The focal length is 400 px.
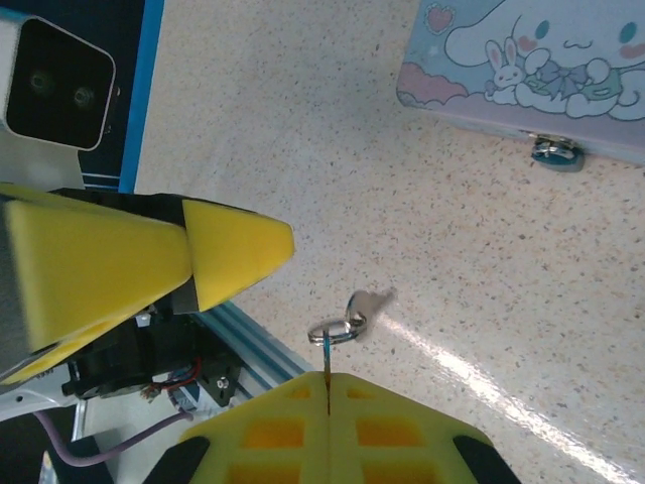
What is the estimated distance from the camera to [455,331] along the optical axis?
11.62 inches

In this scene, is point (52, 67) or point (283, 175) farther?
point (283, 175)

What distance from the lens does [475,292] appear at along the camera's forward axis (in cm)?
28.5

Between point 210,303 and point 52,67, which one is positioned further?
point 210,303

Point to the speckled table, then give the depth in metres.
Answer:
[302,121], 0.390 metres

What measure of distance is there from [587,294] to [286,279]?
262mm

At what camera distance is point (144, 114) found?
626 mm

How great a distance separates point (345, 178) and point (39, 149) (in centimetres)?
24.0

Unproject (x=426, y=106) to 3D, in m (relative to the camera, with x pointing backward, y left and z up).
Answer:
(-0.225, -0.059, 0.080)

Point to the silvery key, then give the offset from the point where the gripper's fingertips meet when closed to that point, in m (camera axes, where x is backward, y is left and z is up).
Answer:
[368,306], offset (-0.252, -0.037, -0.018)

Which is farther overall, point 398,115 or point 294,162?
point 294,162

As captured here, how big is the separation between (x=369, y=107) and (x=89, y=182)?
0.535 meters

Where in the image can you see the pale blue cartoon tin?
(524, 61)

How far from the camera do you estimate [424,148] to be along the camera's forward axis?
0.307m

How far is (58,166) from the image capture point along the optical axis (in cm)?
17.1

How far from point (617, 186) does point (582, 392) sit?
0.128m

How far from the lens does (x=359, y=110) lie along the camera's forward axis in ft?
1.135

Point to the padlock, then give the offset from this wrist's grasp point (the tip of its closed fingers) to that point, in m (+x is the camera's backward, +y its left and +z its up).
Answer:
(558, 153), offset (-0.122, -0.128, 0.085)

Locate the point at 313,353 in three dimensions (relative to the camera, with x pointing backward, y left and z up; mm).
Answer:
(-387, 10, -105)

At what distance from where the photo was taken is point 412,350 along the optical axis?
1.043ft

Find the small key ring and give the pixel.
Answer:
(331,330)

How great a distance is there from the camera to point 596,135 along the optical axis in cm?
17.4
